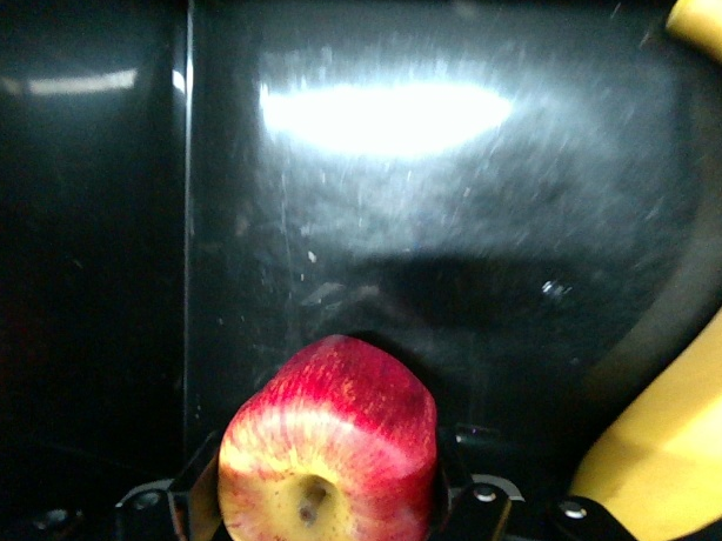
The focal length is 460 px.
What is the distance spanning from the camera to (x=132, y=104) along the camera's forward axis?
0.508 ft

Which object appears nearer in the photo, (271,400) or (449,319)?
(271,400)

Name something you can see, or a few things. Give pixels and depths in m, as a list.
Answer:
- apple (329, 454): 0.121 m

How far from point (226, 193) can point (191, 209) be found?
0.017 meters

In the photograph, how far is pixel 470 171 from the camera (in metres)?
0.170

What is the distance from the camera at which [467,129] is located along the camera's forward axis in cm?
16.8

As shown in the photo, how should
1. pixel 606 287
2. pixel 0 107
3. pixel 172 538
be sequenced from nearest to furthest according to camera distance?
pixel 172 538, pixel 0 107, pixel 606 287

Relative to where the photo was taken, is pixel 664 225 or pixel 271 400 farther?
pixel 664 225

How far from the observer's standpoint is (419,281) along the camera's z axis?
18.0 cm

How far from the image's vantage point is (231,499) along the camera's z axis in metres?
0.129

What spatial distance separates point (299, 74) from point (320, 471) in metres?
0.139

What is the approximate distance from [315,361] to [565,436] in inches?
4.36

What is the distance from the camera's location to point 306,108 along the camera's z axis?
0.575 ft

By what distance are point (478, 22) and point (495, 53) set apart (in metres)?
0.012

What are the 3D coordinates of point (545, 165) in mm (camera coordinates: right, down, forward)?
(67, -38, 166)

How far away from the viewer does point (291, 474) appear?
12.7cm

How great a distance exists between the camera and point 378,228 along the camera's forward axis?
17.9 centimetres

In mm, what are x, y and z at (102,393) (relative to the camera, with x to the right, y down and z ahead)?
(-89, 42, 155)
